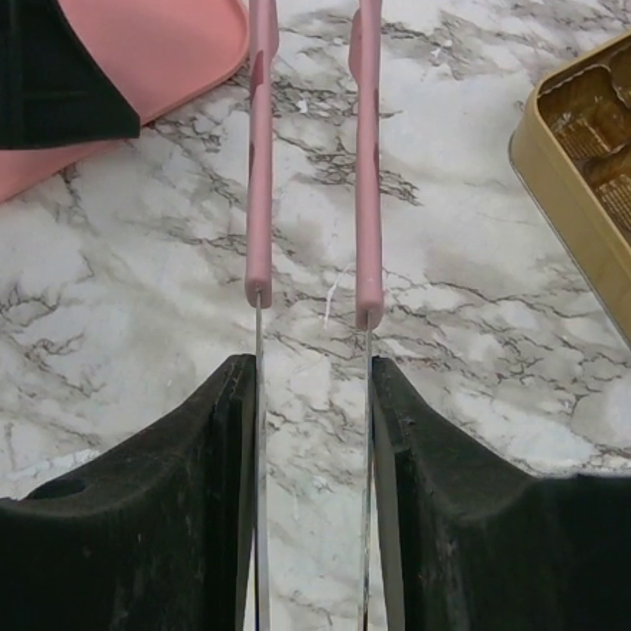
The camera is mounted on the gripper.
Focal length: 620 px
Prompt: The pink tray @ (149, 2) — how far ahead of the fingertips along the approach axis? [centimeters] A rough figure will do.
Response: Roughly 31 centimeters

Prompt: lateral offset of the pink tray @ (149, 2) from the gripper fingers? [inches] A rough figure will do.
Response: Left 4 inches

